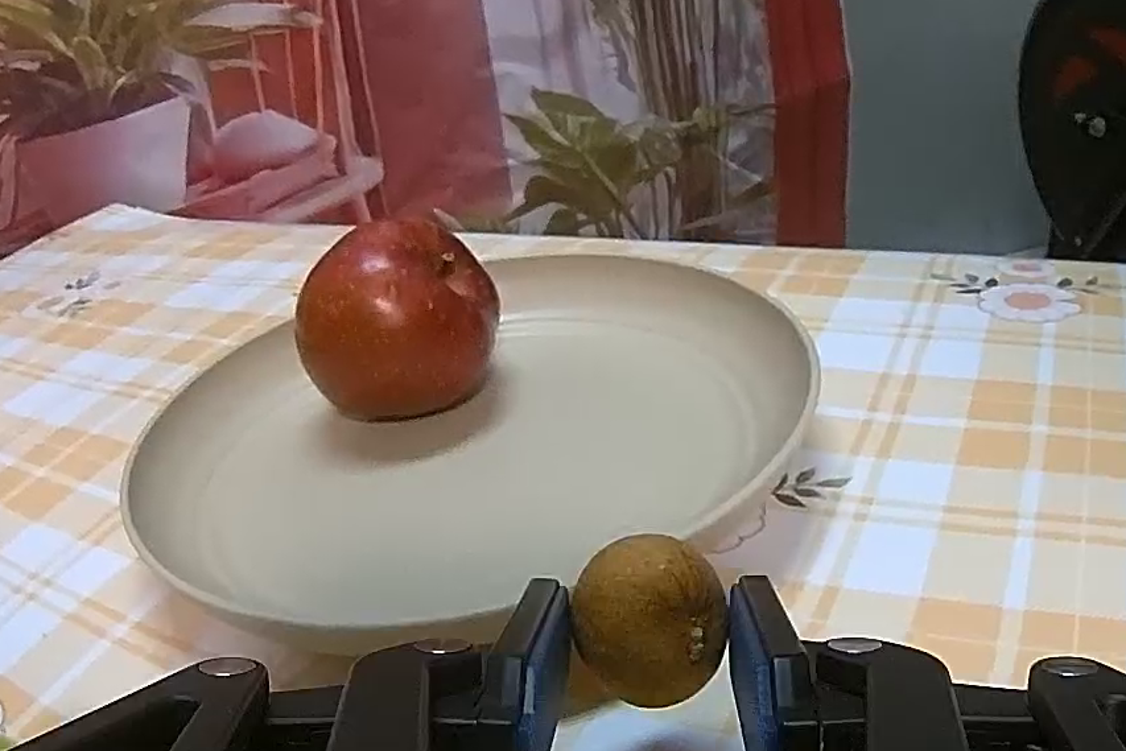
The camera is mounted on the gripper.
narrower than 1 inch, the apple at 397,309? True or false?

false

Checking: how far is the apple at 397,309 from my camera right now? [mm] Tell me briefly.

The apple at 397,309 lies at roughly 276 millimeters from the camera.

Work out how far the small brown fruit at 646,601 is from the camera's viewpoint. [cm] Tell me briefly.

In camera coordinates, the small brown fruit at 646,601 has a depth of 13.6 centimeters.

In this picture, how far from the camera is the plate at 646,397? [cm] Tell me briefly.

Along the camera's viewing axis, the plate at 646,397 is 29.7 centimeters out.

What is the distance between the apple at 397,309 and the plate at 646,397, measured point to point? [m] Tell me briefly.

The distance separating the apple at 397,309 and the plate at 646,397 is roughly 0.078 meters.

